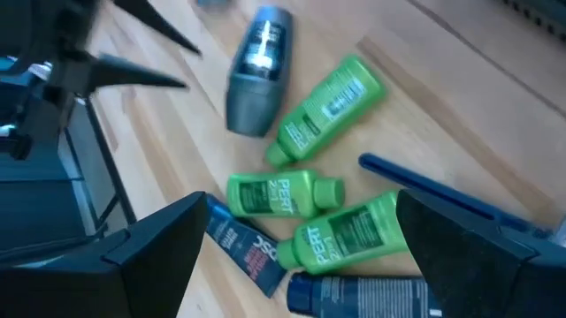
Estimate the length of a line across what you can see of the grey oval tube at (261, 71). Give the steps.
Actual size ≈ 4.6 cm
Edges: (233, 64), (289, 78)
Size in pixels = √((289 - 233)² + (78 - 64)²) = 58 px
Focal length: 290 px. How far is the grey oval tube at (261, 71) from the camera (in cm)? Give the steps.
Distance = focal length × actual size / size in pixels = 290 × 4.6 / 58 = 23.0 cm
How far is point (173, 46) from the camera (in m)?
0.34
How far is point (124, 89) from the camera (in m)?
0.40
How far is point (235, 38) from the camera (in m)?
0.29
